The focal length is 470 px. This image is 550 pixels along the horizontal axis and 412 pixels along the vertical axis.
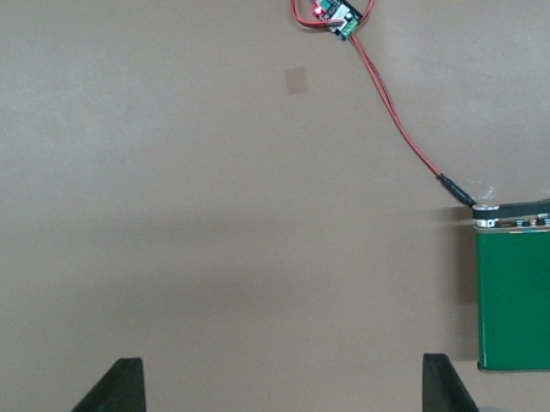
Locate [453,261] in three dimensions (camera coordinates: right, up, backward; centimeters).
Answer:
(21.2, -6.6, -54.8)

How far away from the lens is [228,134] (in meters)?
0.57

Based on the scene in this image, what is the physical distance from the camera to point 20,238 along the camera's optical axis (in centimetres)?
63.2

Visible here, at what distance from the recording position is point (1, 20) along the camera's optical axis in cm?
59.4

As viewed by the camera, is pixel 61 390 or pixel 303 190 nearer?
pixel 303 190

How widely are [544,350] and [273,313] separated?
30.7cm

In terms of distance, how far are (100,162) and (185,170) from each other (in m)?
0.11

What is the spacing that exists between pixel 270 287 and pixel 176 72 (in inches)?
11.14

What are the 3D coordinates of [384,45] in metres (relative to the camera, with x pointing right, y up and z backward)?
(0.126, 0.184, -0.526)

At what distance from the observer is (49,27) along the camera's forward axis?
586mm

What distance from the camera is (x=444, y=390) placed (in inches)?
4.85

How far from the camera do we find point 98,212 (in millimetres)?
611

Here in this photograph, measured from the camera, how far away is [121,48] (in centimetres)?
57.6

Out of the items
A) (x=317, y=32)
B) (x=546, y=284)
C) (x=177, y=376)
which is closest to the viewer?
(x=546, y=284)

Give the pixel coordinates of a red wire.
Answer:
(400, 127)

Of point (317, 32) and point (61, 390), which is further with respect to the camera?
point (61, 390)

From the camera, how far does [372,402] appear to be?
0.59 metres

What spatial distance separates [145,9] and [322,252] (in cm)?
35.9

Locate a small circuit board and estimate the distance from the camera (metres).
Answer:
(334, 11), 0.522 metres
